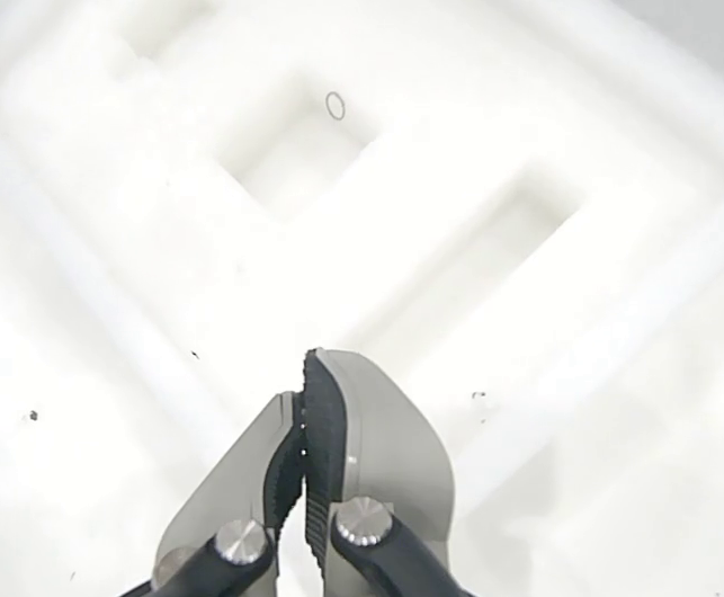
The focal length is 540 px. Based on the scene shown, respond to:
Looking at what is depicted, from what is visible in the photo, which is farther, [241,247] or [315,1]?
[315,1]

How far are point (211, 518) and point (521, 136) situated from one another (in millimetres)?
169

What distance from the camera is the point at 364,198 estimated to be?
0.205 meters

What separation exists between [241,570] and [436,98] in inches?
7.24

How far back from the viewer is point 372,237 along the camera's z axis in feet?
0.655

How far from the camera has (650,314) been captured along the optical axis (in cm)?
17.2

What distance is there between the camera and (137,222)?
218 mm

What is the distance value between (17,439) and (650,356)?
27.0cm

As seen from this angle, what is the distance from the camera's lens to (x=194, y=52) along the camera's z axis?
0.240 m

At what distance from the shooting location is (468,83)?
209mm

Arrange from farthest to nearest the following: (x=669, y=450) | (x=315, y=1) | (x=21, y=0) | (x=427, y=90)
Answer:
1. (x=21, y=0)
2. (x=315, y=1)
3. (x=427, y=90)
4. (x=669, y=450)

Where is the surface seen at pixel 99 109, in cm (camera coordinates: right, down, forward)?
(-11.7, -8.3, 24.0)

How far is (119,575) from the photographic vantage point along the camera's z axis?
0.202 m

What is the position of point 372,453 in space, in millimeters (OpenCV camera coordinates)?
(1, 23, 77)

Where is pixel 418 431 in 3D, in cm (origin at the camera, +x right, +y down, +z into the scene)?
(0.8, 2.1, 8.3)

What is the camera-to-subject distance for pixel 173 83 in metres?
0.237

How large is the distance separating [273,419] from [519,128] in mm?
145

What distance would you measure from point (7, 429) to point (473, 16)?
0.265 meters

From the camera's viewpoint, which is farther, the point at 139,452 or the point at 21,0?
the point at 21,0

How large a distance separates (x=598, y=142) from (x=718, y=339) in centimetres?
8.1

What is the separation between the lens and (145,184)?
22.3 cm

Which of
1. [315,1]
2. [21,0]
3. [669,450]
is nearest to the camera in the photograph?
[669,450]

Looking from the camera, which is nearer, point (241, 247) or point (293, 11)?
point (241, 247)
